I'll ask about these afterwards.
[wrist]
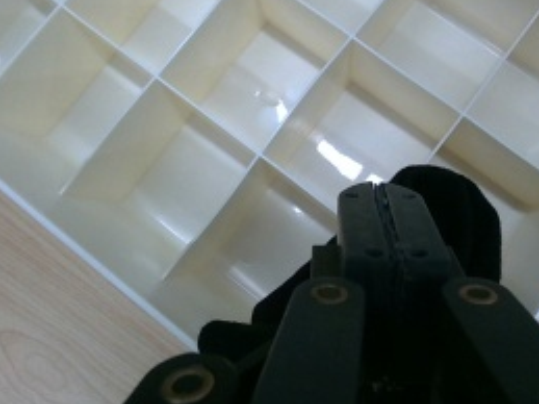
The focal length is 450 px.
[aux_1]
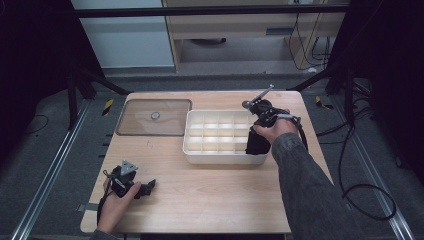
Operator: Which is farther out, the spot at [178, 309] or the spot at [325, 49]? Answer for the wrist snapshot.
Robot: The spot at [325, 49]
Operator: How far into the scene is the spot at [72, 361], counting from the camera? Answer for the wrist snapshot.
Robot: ~24.7 cm
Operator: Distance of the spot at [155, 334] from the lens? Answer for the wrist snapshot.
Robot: ~24.0 cm
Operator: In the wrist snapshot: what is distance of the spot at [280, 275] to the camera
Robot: ~22.8 cm
